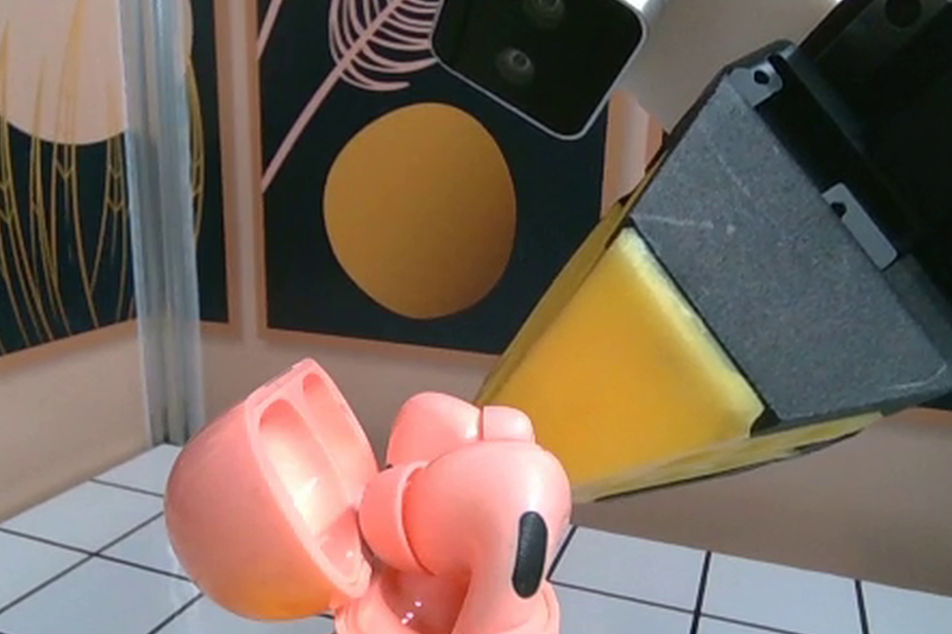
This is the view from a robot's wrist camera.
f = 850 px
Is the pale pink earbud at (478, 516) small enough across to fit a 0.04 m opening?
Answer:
Yes
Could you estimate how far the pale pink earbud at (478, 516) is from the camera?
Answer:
3.2 in
